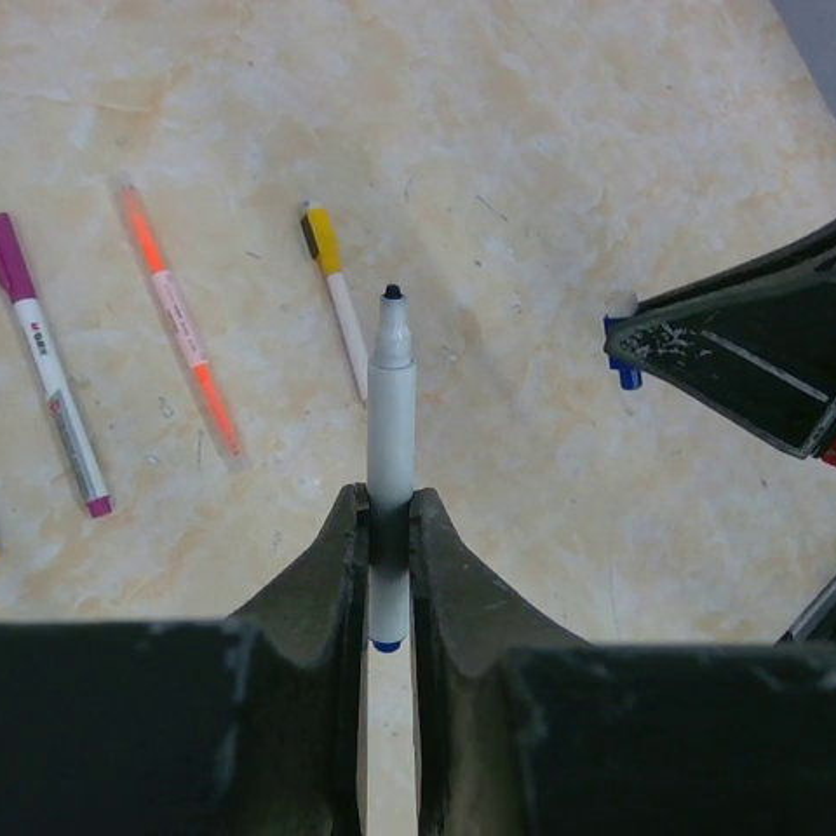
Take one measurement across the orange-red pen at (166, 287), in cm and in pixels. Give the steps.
Actual size ≈ 14.4 cm
Edges: (123, 185), (239, 460)
Size in the image = √((239 - 123)² + (460 - 185)²) = 298 px
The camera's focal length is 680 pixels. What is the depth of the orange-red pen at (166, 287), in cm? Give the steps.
Depth = focal length · actual size / size in the image = 680 · 14.4 / 298 = 32.9 cm
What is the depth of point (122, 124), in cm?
33.3
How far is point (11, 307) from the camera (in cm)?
29.9
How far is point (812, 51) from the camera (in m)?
0.572
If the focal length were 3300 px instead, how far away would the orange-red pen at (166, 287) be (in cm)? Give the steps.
Depth = focal length · actual size / size in the image = 3300 · 14.4 / 298 = 159.5 cm
